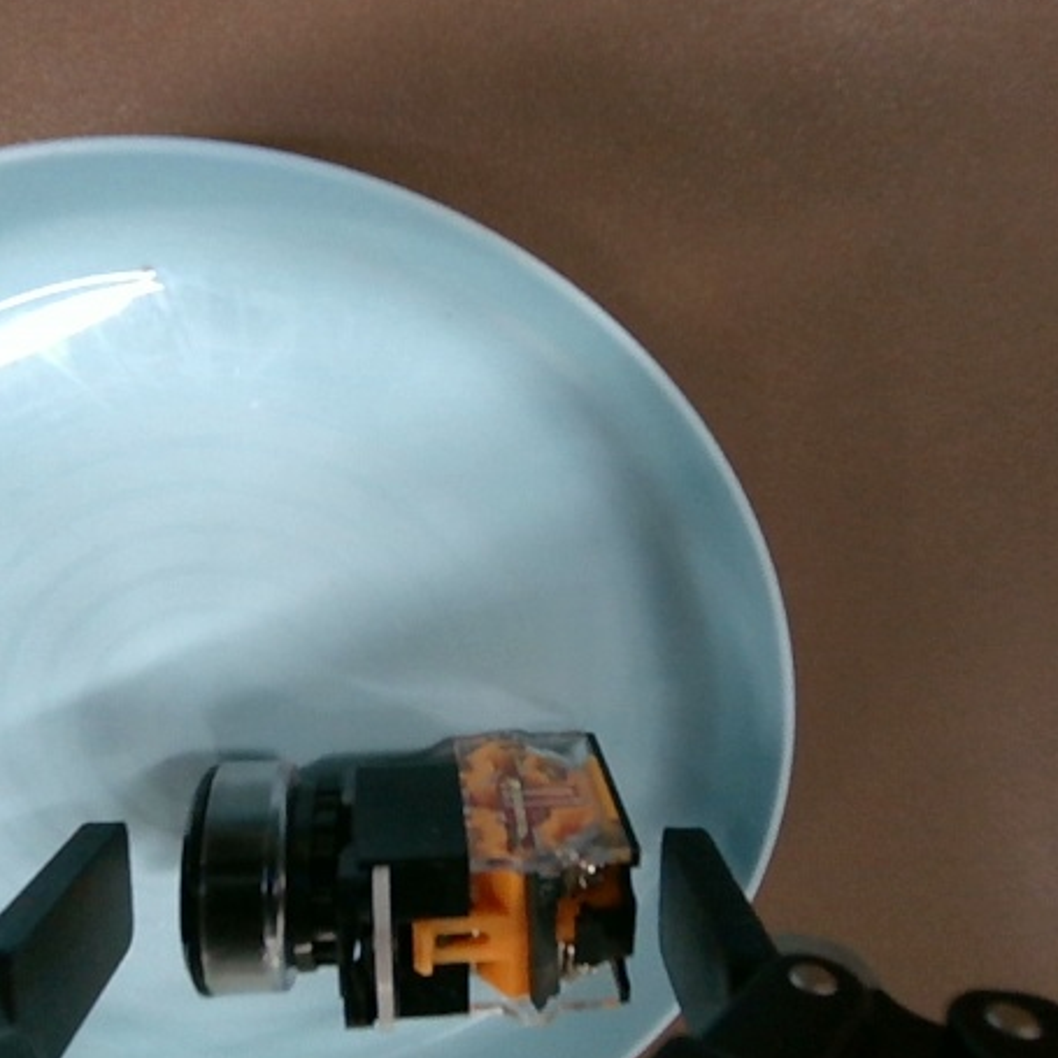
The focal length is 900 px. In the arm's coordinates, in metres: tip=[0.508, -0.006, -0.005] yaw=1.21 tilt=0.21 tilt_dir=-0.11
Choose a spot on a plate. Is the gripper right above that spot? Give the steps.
Plate: pixel (131, 456)
Where the gripper would land: (395, 876)
Offset right in the image ≈ -0.036 m
Offset up in the image ≈ 0.081 m
Image right, in the arm's axes = (cos(yaw), sin(yaw)) = (cos(1.21), sin(1.21)) = (0.353, 0.936)
Image up, in the arm's axes = (-sin(yaw), cos(yaw)) = (-0.936, 0.353)
Move = offset right · image right + offset up · image up = -0.036 · (0.353, 0.936) + 0.081 · (-0.936, 0.353) = (-0.089, -0.005) m
Goal = tip + move = (0.508, -0.006) + (-0.089, -0.005) = (0.419, -0.011) m
Distance to move = √((-0.089)² + (-0.005)²) = 0.089 m
Lined up (within 0.02 m)? 0.089 ≥ 0.02, so no
